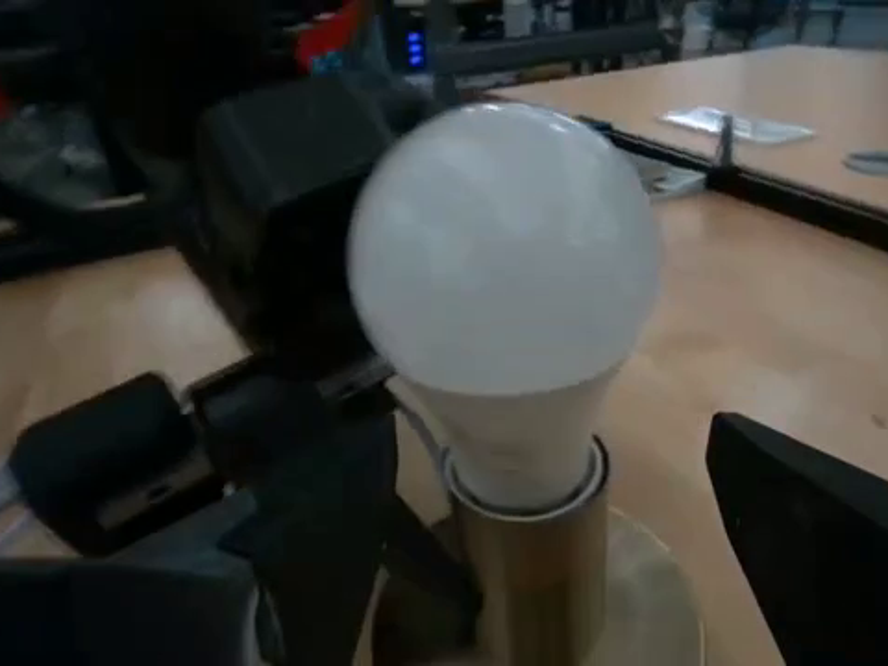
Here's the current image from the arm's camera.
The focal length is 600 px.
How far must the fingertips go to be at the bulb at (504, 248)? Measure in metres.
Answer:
roughly 0.04 metres
